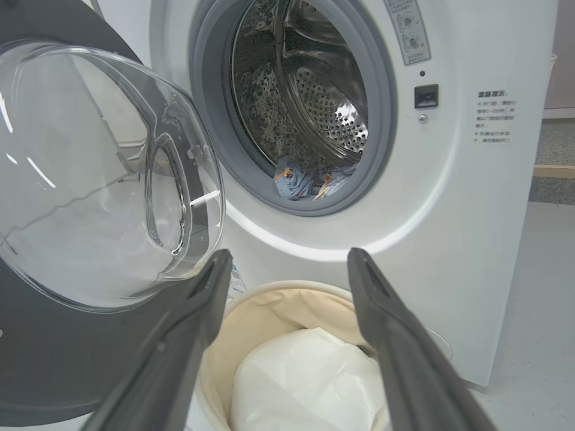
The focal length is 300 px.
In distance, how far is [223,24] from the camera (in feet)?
1.365

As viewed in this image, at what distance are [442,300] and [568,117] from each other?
1.067m

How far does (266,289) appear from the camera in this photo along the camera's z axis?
528mm

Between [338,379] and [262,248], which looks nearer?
[338,379]

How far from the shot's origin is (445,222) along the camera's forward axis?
1.123 ft

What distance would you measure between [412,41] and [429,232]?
214 millimetres

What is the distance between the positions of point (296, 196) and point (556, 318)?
57.5cm

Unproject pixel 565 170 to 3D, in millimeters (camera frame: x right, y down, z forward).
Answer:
(769, -126, 785)

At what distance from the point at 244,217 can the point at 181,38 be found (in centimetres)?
32.7

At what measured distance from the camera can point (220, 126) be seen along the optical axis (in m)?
0.523

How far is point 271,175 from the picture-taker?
0.580m

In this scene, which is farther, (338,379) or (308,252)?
(308,252)

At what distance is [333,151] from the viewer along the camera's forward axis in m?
0.810

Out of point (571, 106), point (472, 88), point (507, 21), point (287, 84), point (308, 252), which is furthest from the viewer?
point (571, 106)

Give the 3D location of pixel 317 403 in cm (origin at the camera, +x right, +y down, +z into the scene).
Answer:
(4.4, 28.3, 43.9)

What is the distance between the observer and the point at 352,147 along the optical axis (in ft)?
2.512

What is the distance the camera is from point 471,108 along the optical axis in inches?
10.49

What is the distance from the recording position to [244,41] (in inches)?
20.17

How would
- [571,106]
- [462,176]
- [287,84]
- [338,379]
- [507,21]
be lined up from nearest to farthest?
[507,21], [462,176], [338,379], [287,84], [571,106]

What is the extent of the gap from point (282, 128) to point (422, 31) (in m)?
0.527

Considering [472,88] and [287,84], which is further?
[287,84]

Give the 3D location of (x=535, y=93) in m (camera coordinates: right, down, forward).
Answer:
(0.205, -0.101, 0.235)

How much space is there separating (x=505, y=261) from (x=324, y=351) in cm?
31.3
